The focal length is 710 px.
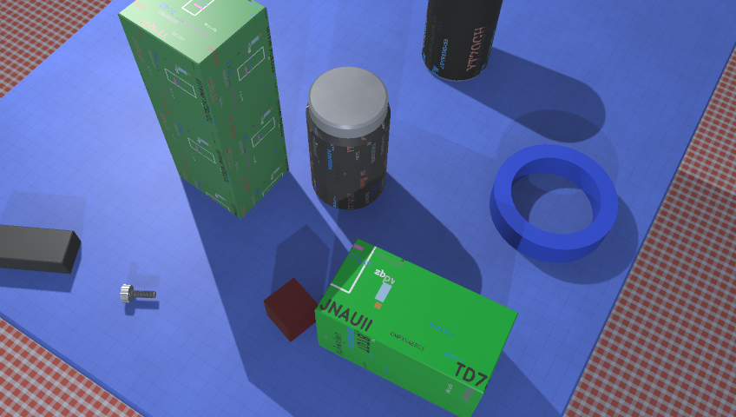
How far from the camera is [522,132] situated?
2.165 ft

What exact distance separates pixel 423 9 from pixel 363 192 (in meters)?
0.254

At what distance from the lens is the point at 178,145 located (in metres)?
0.571

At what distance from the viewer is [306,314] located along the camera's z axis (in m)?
0.533

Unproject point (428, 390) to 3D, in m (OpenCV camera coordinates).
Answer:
(0.044, 0.131, 0.510)

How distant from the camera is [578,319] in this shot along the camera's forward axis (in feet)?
1.857

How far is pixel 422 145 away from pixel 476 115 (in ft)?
0.207

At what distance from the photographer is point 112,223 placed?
602 mm

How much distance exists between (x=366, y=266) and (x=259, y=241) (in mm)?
128

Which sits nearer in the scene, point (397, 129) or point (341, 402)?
point (341, 402)

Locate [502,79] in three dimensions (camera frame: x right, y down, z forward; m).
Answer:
(0.131, -0.126, 0.692)

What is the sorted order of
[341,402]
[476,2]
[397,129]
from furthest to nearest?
[397,129] → [476,2] → [341,402]

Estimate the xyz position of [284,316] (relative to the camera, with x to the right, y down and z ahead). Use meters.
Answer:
(-0.063, 0.081, 0.531)

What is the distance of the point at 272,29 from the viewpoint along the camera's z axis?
2.362 feet

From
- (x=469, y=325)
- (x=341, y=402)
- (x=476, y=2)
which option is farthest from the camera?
(x=476, y=2)

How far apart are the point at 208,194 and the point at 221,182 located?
47 millimetres

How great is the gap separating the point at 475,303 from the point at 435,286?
1.19 inches

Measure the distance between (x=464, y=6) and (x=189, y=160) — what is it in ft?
0.871

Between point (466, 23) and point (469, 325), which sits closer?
point (469, 325)

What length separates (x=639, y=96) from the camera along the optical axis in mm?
685

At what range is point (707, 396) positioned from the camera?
1.241 metres

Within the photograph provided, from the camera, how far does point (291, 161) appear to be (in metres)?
0.638

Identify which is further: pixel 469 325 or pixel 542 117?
pixel 542 117
